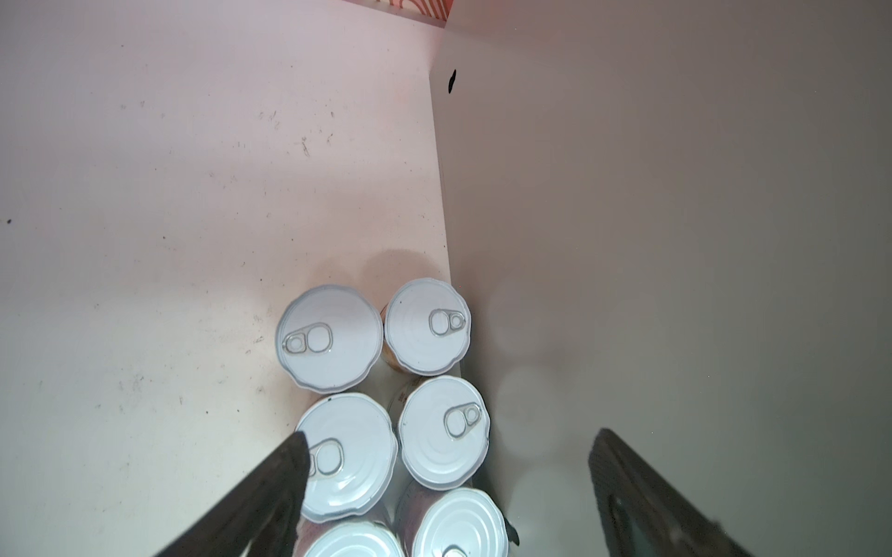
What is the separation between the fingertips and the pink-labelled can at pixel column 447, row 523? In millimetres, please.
174
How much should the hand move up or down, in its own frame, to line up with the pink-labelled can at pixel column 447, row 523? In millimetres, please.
down 162
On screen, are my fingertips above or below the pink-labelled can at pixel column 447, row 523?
above
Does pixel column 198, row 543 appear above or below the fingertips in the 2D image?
below
